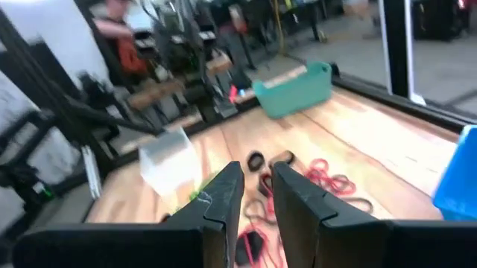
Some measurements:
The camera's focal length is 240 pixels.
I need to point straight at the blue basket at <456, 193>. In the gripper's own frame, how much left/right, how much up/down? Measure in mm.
To center the blue basket at <456, 193> on the tool axis, the gripper moves 237 mm to the right and 104 mm down.
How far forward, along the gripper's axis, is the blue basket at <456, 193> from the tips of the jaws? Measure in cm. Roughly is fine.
The gripper's remaining advance to be level with the blue basket at <456, 193> is 13 cm.
